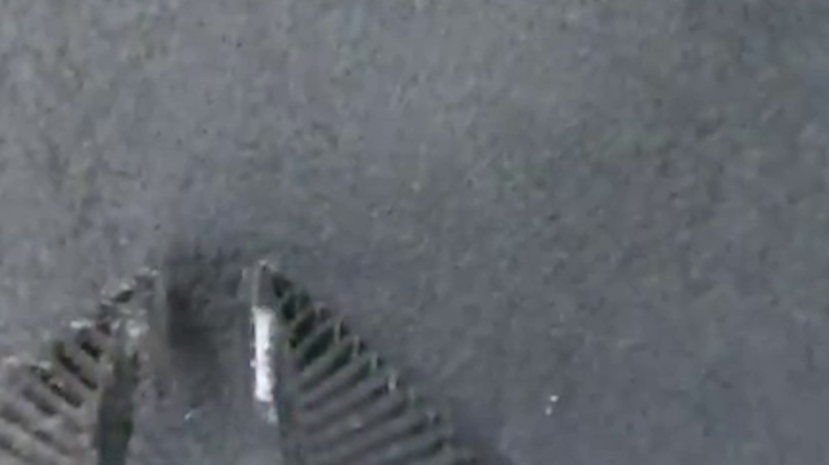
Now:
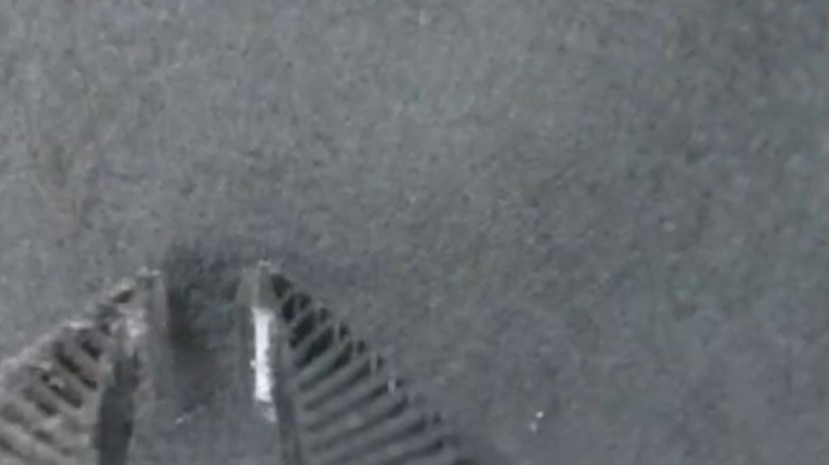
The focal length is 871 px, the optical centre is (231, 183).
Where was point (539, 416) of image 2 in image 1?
[553, 399]
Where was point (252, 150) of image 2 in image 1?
[250, 143]
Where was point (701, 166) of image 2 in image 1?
[711, 140]
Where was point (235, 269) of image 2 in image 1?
[236, 266]
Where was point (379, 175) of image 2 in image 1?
[380, 163]
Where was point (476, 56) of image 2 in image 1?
[474, 38]
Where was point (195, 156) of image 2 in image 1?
[192, 150]
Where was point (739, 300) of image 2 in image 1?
[755, 276]
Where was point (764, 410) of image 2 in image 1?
[785, 386]
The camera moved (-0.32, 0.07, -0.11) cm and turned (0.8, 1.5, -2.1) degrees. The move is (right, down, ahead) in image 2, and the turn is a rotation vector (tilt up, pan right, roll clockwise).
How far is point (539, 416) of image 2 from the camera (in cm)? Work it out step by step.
Match in image 1: (553, 399)
Lens distortion: small
With the camera's turn undone = (553, 399) rotated by (-0.8, -1.5, 2.1) degrees = (520, 421)
Disparity in x = 520 − 539 = -19 px
Pixels from centre = 520 − 231 = 289 px
Depth = (focal length × move right − pixels from centre × move ahead) / disparity = (871 × (-0.32) − 289 × (-0.11)) / (-19) = (-278.72 − (-31.79)) / (-19) = -246.93 / (-19) = 13.0 cm
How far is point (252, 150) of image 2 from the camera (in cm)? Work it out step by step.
Match in image 1: (250, 143)
Lens distortion: small
With the camera's turn undone = (250, 143) rotated by (-0.8, -1.5, 2.1) degrees = (228, 155)
Disparity in x = 228 − 252 = -24 px
Pixels from centre = 228 − 231 = -3 px
Depth = (focal length × move right − pixels from centre × move ahead) / disparity = (871 × (-0.32) − (-3) × (-0.11)) / (-24) = (-278.72 − 0.33) / (-24) = -279.05 / (-24) = 11.6 cm
